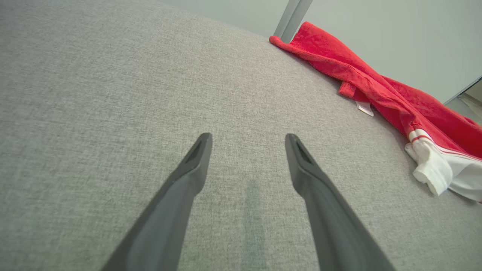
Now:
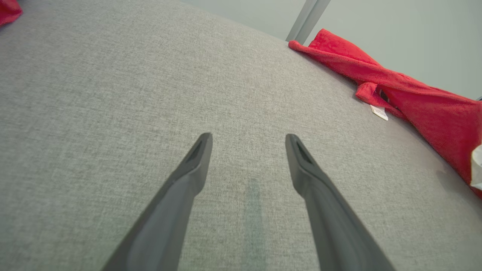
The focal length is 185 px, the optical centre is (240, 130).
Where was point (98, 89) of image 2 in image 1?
[60, 99]
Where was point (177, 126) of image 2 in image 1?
[146, 135]
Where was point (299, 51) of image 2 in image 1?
[282, 49]
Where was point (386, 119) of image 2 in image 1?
[372, 114]
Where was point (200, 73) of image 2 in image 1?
[175, 77]
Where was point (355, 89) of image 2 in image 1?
[339, 86]
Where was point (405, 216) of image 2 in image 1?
[392, 215]
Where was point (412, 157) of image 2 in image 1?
[398, 153]
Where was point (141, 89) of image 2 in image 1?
[108, 96]
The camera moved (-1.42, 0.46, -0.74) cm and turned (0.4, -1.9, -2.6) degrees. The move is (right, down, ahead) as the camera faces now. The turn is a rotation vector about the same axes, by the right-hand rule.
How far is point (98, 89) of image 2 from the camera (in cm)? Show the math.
In image 1: (60, 99)
Lens distortion: too large to triangulate
Depth by eye ≈ 13.2 cm
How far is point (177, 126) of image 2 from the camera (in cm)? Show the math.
In image 1: (146, 135)
Lens distortion: small
Without the rotation = (146, 135) rotated by (-0.4, 1.9, 2.6) degrees = (153, 132)
Shift in x = 153 - 177 = -24 px
Pixels from centre = 153 - 240 = -87 px
Depth = (focal length × move right - pixels from centre × move ahead) / shift = (185 × (-1.42) - (-87) × (-0.74)) / (-24) = (-262.7 - 64.38) / (-24) = -327.08 / (-24) = 13.6 cm
